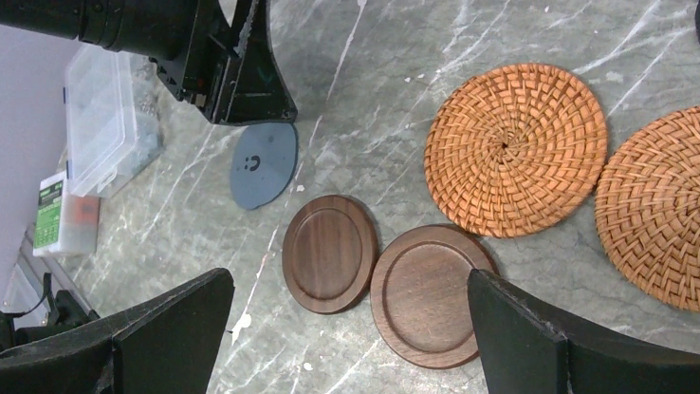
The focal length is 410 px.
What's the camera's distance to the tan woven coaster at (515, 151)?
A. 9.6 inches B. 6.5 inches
A.
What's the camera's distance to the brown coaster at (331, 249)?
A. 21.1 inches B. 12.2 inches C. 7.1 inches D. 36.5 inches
B.
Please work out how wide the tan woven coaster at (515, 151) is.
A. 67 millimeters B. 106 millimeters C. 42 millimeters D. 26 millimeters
B.
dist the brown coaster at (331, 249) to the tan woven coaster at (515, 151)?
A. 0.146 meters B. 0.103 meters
A.
